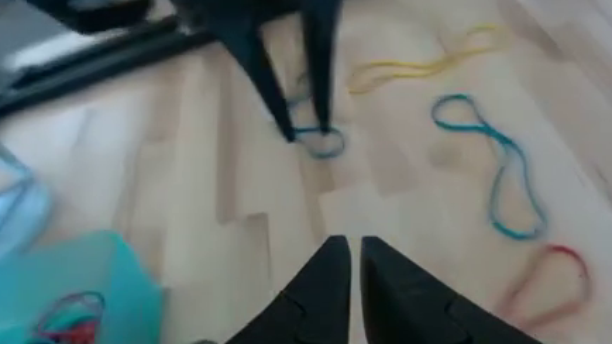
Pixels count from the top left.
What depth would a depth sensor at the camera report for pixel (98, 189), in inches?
around 17.4 inches
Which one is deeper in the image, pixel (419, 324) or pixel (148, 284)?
pixel (148, 284)
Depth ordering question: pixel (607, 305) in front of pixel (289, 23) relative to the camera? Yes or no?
yes
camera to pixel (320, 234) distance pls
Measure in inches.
around 12.9 inches
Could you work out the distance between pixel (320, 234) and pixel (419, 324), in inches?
around 10.5 inches
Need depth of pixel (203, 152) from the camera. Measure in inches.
around 16.9 inches
